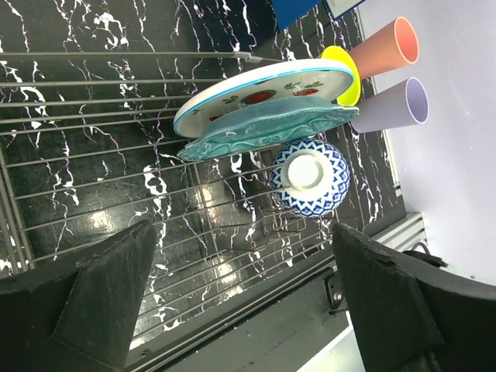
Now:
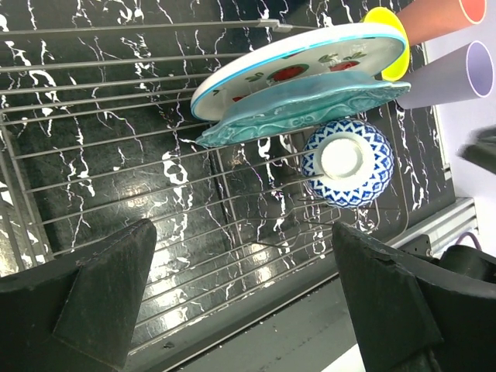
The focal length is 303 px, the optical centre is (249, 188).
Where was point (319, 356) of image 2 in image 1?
[290, 360]
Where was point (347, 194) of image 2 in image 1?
[311, 203]
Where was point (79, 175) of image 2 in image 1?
[64, 185]
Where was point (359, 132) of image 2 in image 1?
[320, 150]
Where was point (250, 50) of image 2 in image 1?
[224, 77]
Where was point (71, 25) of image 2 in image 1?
[62, 49]
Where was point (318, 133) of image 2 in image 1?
[285, 150]
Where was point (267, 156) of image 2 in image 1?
[239, 171]
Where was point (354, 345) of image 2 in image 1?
[322, 349]
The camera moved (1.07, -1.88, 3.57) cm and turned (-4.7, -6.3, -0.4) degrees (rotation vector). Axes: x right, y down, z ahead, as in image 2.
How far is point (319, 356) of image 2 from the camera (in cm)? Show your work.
In image 1: (290, 360)
Lens distortion: small
With the camera's turn undone = (290, 360) rotated by (4.7, 6.3, 0.4) degrees = (321, 332)
Parallax in y = 332 - 356 = -24 px
Pixels from centre = 332 - 188 = 144 px
Depth = (focal length × move down - pixels from centre × move ahead) / parallax = (303 × (-1.88) - 144 × 3.57) / (-24) = (-569.64 - 514.08) / (-24) = -1083.72 / (-24) = 45.2 cm
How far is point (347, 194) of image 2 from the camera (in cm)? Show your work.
In image 1: (311, 203)
Lens distortion: small
With the camera's turn undone = (311, 203) rotated by (4.7, 6.3, 0.4) degrees = (347, 179)
Parallax in y = 179 - 194 = -15 px
Pixels from centre = 179 - 188 = -9 px
Depth = (focal length × move down - pixels from centre × move ahead) / parallax = (303 × (-1.88) - (-9) × 3.57) / (-15) = (-569.64 - (-32.13)) / (-15) = -537.51 / (-15) = 35.8 cm
